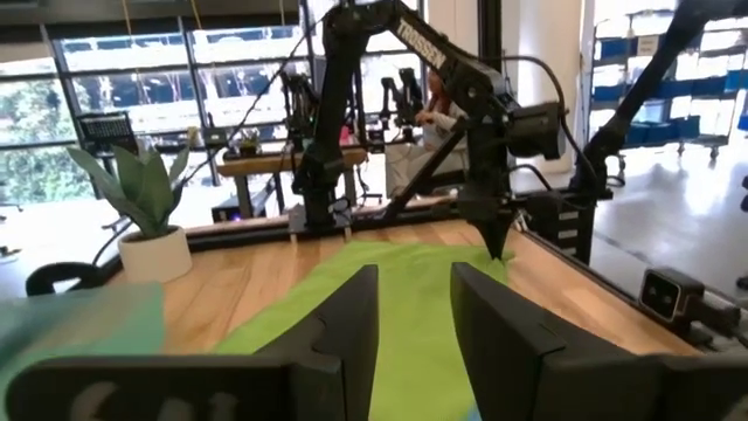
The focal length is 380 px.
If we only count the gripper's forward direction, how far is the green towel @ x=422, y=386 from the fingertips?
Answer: Roughly 17.4 centimetres
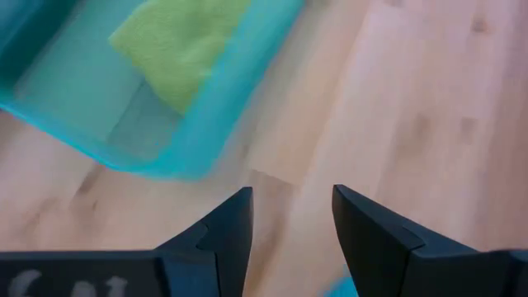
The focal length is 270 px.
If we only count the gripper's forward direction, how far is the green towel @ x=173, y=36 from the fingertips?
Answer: Roughly 11.3 centimetres
